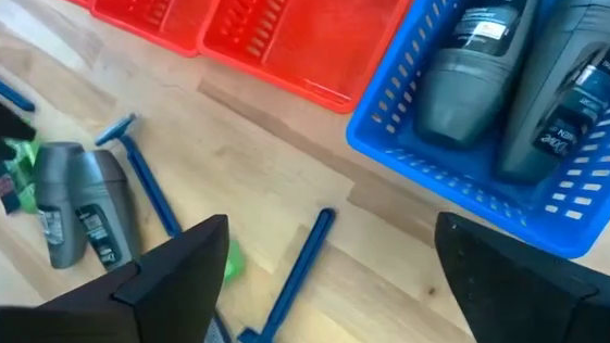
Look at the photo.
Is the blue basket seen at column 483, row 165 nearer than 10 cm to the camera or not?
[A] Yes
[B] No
[B] No
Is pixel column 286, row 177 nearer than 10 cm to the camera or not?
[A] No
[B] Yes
[A] No
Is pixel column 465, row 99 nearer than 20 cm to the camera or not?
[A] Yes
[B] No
[A] Yes
